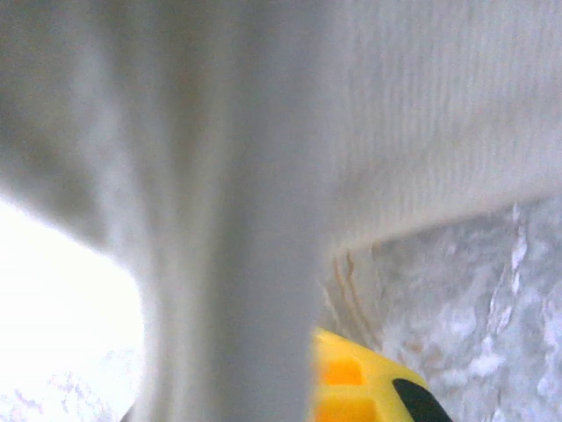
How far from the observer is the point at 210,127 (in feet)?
0.293

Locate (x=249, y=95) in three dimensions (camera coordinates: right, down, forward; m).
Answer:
(-0.008, -0.029, 0.087)

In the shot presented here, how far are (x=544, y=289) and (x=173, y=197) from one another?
0.333 ft

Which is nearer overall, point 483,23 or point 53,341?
point 483,23

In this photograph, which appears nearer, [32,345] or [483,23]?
[483,23]

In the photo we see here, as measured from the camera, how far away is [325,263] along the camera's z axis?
9.3cm

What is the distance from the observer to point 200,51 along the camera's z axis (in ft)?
0.290

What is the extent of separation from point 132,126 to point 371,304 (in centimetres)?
8.2

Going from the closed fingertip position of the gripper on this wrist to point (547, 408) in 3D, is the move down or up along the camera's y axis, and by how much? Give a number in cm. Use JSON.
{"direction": "down", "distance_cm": 1.8}

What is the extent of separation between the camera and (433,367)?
0.094 m

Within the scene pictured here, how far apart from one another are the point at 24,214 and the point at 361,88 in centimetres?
9.9

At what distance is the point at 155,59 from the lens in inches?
3.58

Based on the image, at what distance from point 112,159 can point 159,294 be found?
3.9 cm

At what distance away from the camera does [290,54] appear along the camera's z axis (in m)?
0.086

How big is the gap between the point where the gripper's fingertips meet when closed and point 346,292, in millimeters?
21

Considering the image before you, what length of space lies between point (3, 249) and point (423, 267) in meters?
0.120

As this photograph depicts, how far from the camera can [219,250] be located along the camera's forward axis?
0.088 metres

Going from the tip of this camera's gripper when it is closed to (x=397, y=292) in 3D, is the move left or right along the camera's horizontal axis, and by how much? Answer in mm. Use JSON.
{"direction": "right", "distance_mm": 30}

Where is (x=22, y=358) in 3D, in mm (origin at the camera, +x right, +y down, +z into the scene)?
(-79, 45, 103)

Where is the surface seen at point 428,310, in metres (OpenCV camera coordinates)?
(0.039, 0.027, 0.092)

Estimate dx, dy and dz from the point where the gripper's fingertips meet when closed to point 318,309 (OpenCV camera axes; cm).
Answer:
(0.9, -0.8, 0.1)

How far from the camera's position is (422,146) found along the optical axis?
87 millimetres

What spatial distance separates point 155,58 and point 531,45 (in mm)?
94

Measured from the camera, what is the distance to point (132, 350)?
100mm
